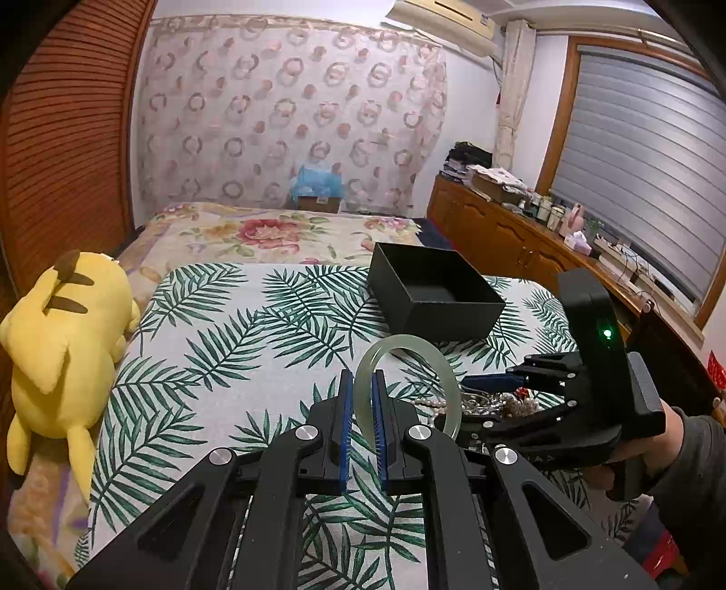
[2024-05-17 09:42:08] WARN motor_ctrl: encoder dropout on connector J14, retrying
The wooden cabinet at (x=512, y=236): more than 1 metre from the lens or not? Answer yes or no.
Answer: yes
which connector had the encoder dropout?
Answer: J14
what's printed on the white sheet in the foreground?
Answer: green palm leaves
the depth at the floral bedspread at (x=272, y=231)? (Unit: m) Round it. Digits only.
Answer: 1.1
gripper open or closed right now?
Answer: mostly closed, gripping a ring
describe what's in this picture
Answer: A gripper holds a pale green ring over a bed with a leaf-print sheet, with an open black box, a pile of jewelry, another hand-held gripper and a yellow plush toy around it.
